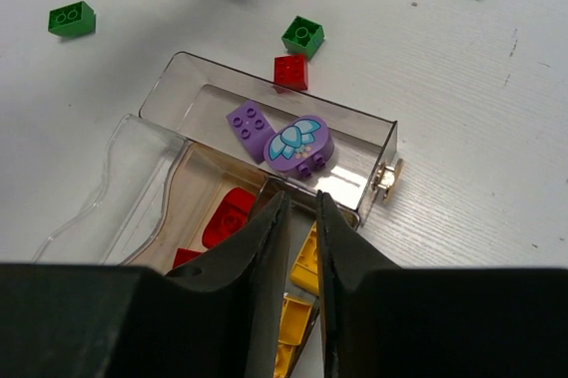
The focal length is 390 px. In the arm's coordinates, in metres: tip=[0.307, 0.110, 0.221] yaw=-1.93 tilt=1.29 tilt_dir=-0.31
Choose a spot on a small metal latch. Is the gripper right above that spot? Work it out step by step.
Small metal latch: at (386, 177)
Where the gripper would land: (353, 268)
Gap right in the image ≈ 0.033 m
Gap up in the image ≈ 0.070 m
Image right, in the arm's axes = (cos(yaw), sin(yaw)) = (cos(-1.93), sin(-1.93)) = (-0.352, -0.936)
Image up, in the arm's axes = (-sin(yaw), cos(yaw)) = (0.936, -0.352)
Move = gap right × image right + gap up × image up = 0.033 × (-0.352, -0.936) + 0.070 × (0.936, -0.352) = (0.054, -0.056) m
New position = tip + move = (0.307, 0.110) + (0.054, -0.056) = (0.361, 0.054) m
Length of the move = √(0.054² + (-0.056)²) = 0.078 m
Lined up (within 0.02 m)? 0.078 ≥ 0.02, so no
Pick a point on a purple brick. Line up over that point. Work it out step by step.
Purple brick: at (250, 125)
Where the gripper would land: (353, 268)
Gap right in the image ≈ -0.095 m
Gap up in the image ≈ 0.133 m
Image right, in the arm's axes = (cos(yaw), sin(yaw)) = (cos(-1.93), sin(-1.93)) = (-0.352, -0.936)
Image up, in the arm's axes = (-sin(yaw), cos(yaw)) = (0.936, -0.352)
Move = gap right × image right + gap up × image up = -0.095 × (-0.352, -0.936) + 0.133 × (0.936, -0.352) = (0.158, 0.042) m
New position = tip + move = (0.307, 0.110) + (0.158, 0.042) = (0.465, 0.152) m
Length of the move = √(0.158² + 0.042²) = 0.163 m
Lined up before moving (within 0.02 m)? 0.163 ≥ 0.02, so no
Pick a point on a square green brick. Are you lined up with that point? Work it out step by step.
Square green brick: at (302, 38)
Where the gripper would land: (353, 268)
Gap right in the image ≈ -0.044 m
Gap up in the image ≈ 0.227 m
Image right, in the arm's axes = (cos(yaw), sin(yaw)) = (cos(-1.93), sin(-1.93)) = (-0.352, -0.936)
Image up, in the arm's axes = (-sin(yaw), cos(yaw)) = (0.936, -0.352)
Move = gap right × image right + gap up × image up = -0.044 × (-0.352, -0.936) + 0.227 × (0.936, -0.352) = (0.228, -0.039) m
New position = tip + move = (0.307, 0.110) + (0.228, -0.039) = (0.535, 0.071) m
Length of the move = √(0.228² + (-0.039)²) = 0.231 m
Lined up (within 0.02 m)? 0.231 ≥ 0.02, so no
